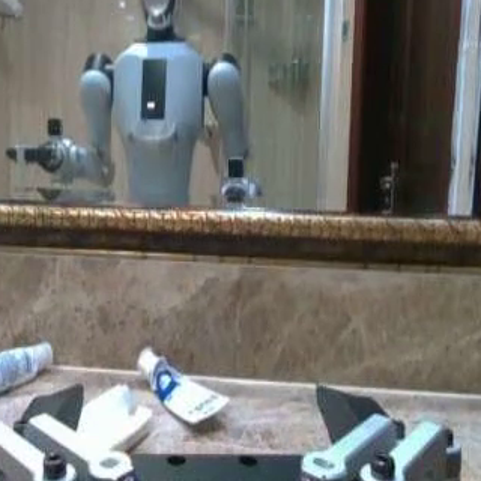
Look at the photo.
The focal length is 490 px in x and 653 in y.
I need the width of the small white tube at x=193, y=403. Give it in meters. 0.045 m
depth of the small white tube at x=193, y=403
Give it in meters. 0.585 m
